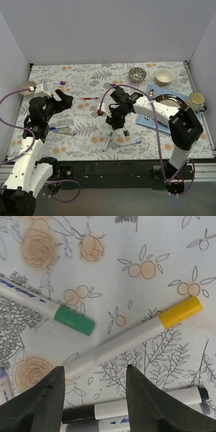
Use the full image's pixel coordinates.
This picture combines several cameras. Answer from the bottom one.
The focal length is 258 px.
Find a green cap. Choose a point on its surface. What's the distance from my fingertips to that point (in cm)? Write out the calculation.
Where the fingertips would meet: at (95, 371), depth ~ 14.9 cm
Green cap: at (73, 320), depth ~ 19.6 cm
Forward = object depth - fingertip depth = 19.6 - 14.9 = 4.7 cm
Right of the fingertips ~ -1.7 cm
Down from the fingertips ~ -3.2 cm
Distance = sqrt(forward**2 + right**2 + down**2) = sqrt(4.7**2 + (-1.7)**2 + (-3.2)**2) = 5.9 cm
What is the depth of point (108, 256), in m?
0.187
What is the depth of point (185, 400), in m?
0.200
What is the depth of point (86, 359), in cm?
20.7
